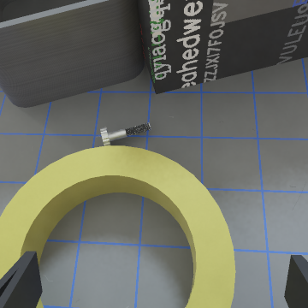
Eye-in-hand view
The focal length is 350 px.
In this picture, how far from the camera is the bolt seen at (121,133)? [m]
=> 0.191 m
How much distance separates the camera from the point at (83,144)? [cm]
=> 19.9 cm
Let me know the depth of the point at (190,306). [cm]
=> 13.7 cm
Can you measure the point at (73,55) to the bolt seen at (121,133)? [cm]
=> 4.9 cm
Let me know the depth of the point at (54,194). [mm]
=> 161 mm
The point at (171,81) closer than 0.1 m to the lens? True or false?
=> False
